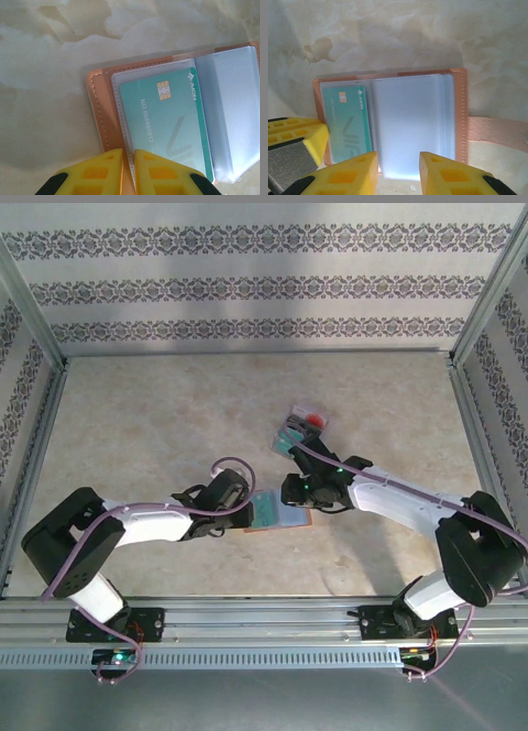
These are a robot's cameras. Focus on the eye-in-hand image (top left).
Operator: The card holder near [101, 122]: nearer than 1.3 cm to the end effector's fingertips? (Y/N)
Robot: N
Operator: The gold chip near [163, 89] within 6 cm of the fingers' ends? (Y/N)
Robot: Y
